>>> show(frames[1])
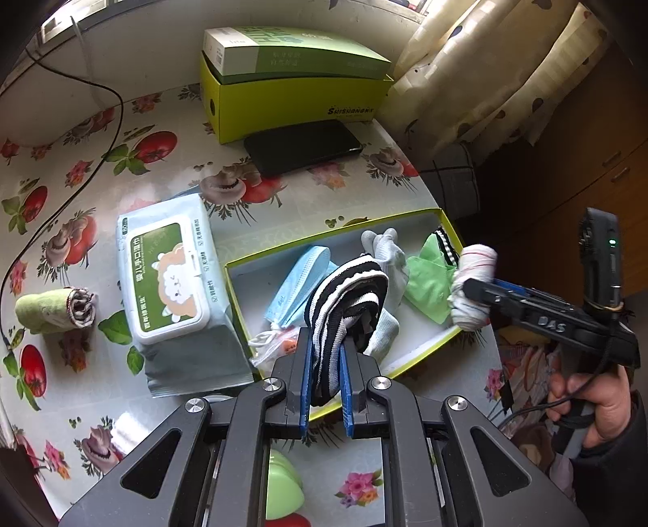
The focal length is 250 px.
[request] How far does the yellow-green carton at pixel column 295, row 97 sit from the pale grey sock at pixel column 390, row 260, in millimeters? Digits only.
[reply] 245
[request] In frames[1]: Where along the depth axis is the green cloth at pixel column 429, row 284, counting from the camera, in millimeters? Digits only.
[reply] 266
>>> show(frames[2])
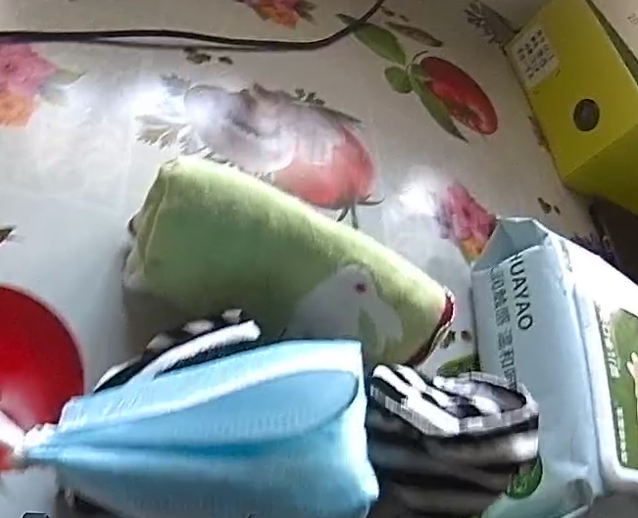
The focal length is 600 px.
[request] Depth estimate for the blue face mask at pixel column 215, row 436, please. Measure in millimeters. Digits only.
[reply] 132
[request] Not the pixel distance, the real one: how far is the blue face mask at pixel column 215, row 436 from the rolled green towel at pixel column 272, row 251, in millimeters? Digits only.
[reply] 77
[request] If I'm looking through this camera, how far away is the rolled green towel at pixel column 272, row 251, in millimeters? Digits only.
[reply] 195
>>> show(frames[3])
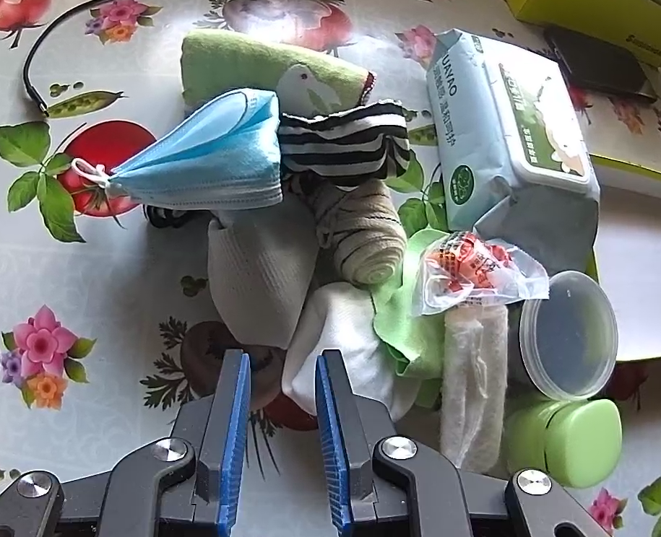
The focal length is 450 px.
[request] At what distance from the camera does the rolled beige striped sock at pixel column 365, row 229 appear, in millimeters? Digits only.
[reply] 211
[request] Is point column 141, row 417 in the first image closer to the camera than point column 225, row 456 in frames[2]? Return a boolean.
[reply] false
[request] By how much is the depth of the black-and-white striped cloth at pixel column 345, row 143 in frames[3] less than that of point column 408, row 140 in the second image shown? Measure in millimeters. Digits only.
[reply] 163
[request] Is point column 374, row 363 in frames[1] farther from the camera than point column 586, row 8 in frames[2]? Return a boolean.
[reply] false
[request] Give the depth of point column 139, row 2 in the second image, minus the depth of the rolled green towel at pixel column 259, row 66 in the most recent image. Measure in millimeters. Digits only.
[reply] 69
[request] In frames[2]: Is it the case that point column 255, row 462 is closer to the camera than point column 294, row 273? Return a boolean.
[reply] true
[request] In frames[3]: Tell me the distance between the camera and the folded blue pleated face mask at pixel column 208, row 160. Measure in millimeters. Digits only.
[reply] 179
